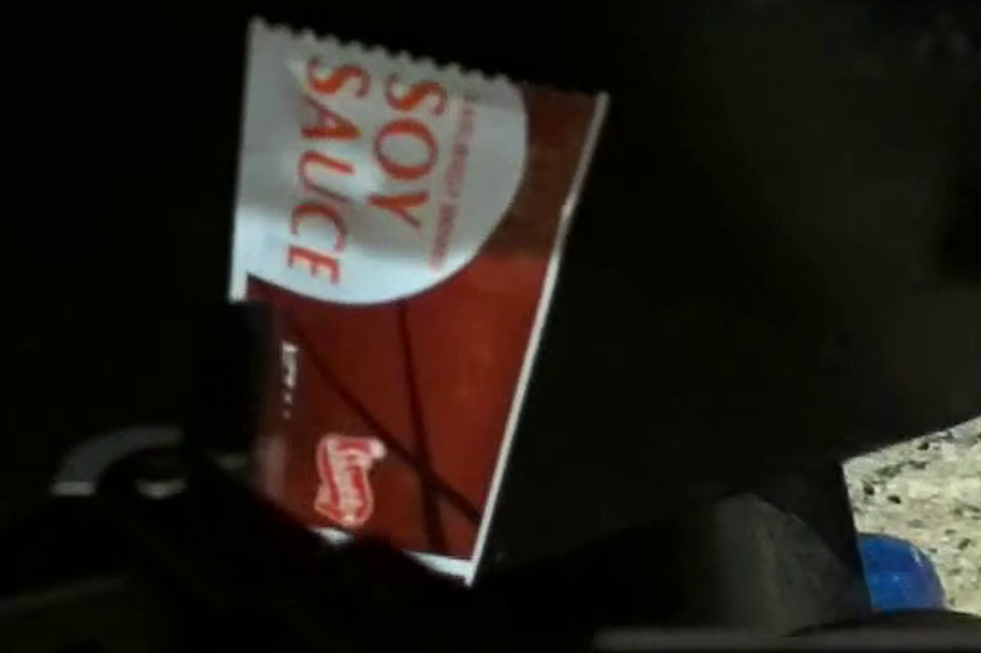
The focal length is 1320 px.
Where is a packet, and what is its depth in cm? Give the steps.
Position in the image: (413, 159)
Opposite edges: (230, 272), (536, 338)
Size in pixels = √((536 − 230)² + (338 − 272)²) = 313 px
Physical size ≈ 4.3 cm
Depth = focal length × physical size / size in pixels = 1320 × 4.3 / 313 = 18.1 cm
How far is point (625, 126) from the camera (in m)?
0.162
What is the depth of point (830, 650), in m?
0.097
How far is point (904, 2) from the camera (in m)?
0.147
